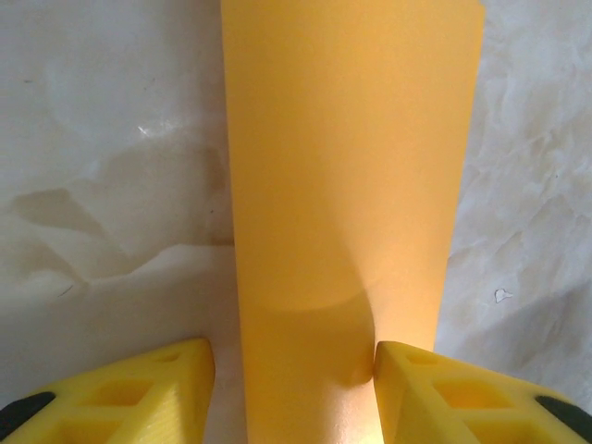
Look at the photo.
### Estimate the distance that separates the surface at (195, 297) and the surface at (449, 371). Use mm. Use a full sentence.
From the surface at (195, 297) to the surface at (449, 371) it is 58 millimeters.

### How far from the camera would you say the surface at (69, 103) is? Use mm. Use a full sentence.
The surface at (69, 103) lies at roughly 65 millimeters from the camera.

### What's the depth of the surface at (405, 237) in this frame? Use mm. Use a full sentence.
The estimated depth of the surface at (405, 237) from the camera is 103 millimeters.

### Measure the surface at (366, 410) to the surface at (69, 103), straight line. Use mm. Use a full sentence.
The vector from the surface at (366, 410) to the surface at (69, 103) has a length of 104 millimeters.

